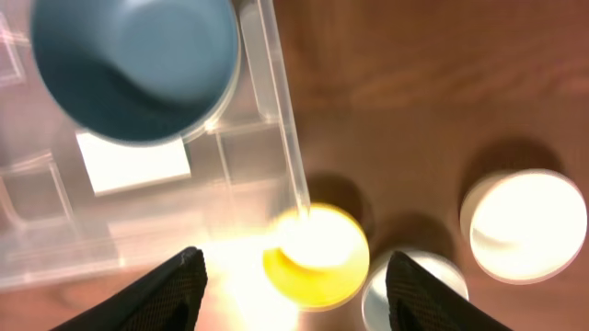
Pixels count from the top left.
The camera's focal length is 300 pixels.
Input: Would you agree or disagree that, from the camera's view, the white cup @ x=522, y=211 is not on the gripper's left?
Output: agree
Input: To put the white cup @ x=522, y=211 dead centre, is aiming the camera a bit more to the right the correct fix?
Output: yes
